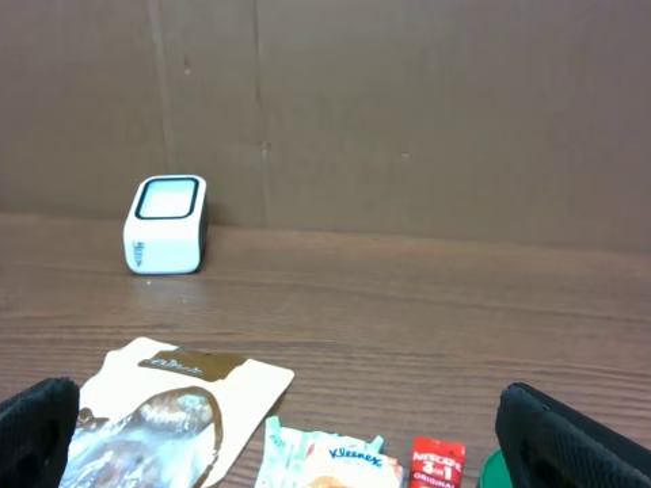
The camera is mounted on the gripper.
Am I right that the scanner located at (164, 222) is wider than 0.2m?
Nope
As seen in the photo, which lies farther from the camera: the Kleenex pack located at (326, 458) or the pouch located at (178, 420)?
pouch
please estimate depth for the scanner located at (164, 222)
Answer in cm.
51.7
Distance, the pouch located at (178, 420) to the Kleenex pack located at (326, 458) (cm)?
11.9
